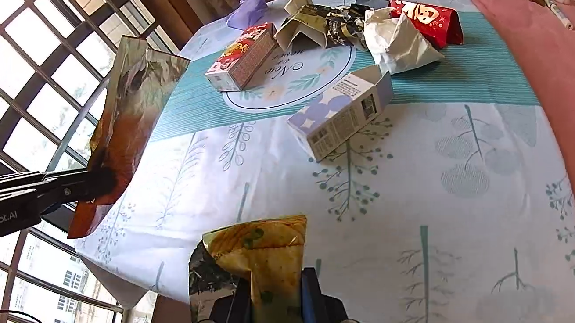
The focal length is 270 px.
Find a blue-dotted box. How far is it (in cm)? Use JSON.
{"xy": [343, 116], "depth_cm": 22.5}
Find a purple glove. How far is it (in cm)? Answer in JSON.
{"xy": [249, 8], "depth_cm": 44.1}
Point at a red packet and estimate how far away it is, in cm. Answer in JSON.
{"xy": [427, 21], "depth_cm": 24.8}
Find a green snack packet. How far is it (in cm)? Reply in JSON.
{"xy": [269, 252], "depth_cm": 12.1}
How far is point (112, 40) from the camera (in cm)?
63.2
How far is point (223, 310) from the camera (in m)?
0.096
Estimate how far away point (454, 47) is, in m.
0.247
